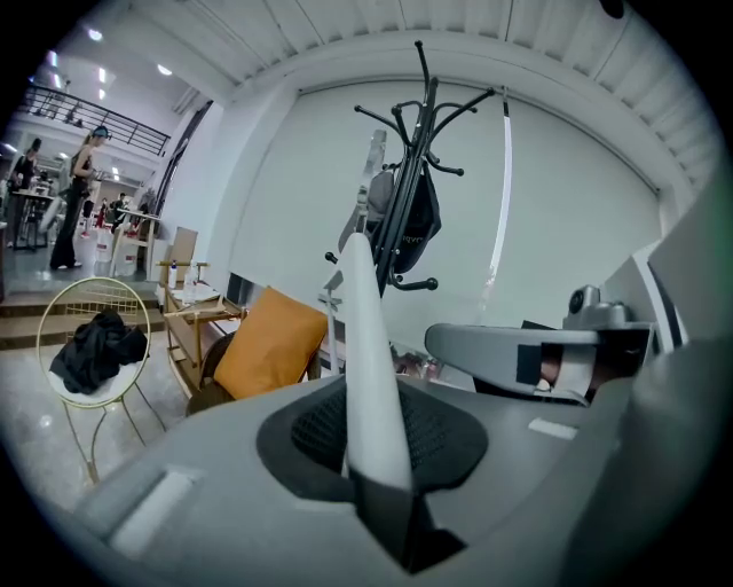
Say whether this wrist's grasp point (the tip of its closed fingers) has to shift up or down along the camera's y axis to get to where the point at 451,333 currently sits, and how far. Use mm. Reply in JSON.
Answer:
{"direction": "up", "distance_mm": 27}

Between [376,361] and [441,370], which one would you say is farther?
[441,370]

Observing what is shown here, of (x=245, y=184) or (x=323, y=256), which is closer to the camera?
(x=323, y=256)

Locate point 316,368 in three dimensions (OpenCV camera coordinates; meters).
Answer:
(-0.209, 0.324, 0.673)

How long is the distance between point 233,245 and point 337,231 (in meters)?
1.009

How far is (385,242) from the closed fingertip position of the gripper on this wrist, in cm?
32.0

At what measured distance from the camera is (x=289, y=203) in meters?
1.053

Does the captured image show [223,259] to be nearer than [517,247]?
No

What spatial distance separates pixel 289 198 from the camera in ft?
3.457

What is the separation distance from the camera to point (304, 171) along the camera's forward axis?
1.026 metres

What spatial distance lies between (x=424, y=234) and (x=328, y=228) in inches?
27.89

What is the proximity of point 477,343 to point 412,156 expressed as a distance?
447 mm

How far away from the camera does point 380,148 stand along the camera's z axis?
12.2 centimetres

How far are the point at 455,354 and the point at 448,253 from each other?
78.0 cm

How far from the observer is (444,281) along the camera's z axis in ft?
2.538

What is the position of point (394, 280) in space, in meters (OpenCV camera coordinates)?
(0.058, -0.023, 0.356)

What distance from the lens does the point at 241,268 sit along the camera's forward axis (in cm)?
118.7

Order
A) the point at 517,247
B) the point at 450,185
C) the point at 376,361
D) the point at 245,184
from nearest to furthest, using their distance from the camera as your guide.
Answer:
the point at 376,361 → the point at 517,247 → the point at 450,185 → the point at 245,184

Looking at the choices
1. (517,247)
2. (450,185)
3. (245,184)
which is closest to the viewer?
(517,247)

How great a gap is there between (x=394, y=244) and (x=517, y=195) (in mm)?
863

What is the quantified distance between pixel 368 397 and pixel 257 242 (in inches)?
55.09

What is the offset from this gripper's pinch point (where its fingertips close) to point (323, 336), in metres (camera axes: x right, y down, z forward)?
(-0.194, 0.142, 0.611)

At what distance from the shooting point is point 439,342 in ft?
0.360

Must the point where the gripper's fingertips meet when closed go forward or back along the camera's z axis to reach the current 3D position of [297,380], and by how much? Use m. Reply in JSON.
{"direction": "forward", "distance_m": 0.529}

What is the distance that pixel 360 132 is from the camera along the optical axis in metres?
0.912

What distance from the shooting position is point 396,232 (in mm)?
371

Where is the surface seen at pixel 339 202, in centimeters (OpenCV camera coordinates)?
(-15.8, -52.1, 94.3)
